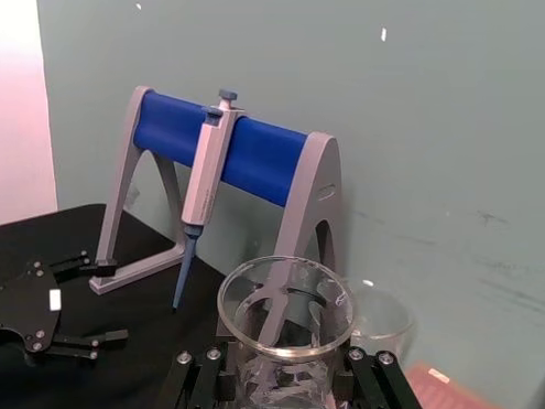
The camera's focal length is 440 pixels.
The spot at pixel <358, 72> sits 431 mm from the camera.
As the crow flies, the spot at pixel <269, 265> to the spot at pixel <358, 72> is 321 mm.
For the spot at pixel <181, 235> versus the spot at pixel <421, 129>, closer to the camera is the spot at pixel <421, 129>.
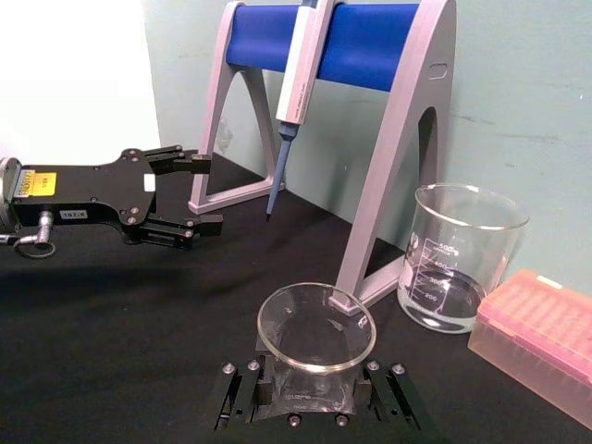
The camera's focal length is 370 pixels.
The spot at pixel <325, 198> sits 557 mm from the camera.
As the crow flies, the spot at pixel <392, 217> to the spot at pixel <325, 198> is 123 mm.
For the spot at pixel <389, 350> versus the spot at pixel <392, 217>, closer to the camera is the spot at pixel <389, 350>.
